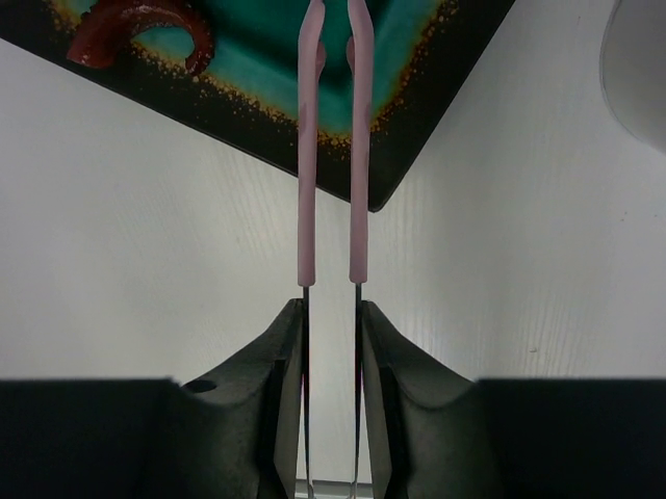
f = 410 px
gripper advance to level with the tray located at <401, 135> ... 8.3 centimetres
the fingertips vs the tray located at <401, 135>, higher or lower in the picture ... lower
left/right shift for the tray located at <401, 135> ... right 3.2 centimetres
